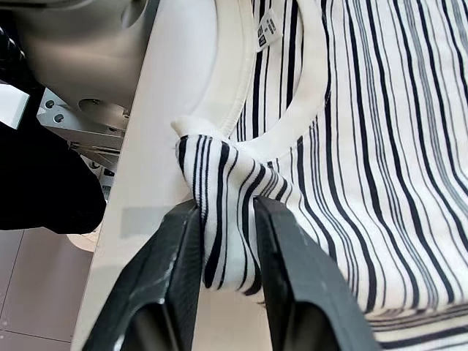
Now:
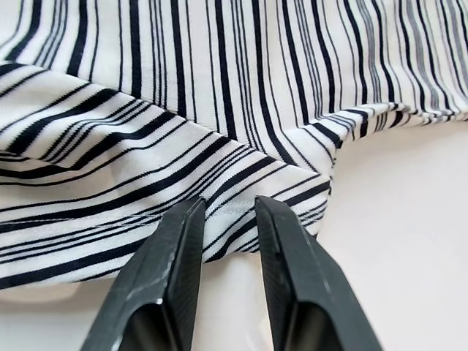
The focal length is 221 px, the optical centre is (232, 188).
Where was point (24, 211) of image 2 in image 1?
out of view
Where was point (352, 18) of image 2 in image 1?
out of view
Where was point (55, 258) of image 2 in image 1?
out of view
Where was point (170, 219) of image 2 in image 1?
on the gripper
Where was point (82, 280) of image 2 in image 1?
out of view
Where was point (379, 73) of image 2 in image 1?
out of view
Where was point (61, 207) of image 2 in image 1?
out of view
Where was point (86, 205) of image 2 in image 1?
out of view
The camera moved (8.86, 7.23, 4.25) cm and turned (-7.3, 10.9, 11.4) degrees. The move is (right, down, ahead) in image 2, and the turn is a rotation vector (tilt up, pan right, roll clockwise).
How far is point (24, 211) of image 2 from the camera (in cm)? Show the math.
In image 1: out of view, so can't triangulate
Depth by eye ~ 7.9 cm
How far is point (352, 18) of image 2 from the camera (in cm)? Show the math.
In image 1: out of view, so can't triangulate
Depth by eye ~ 12.7 cm
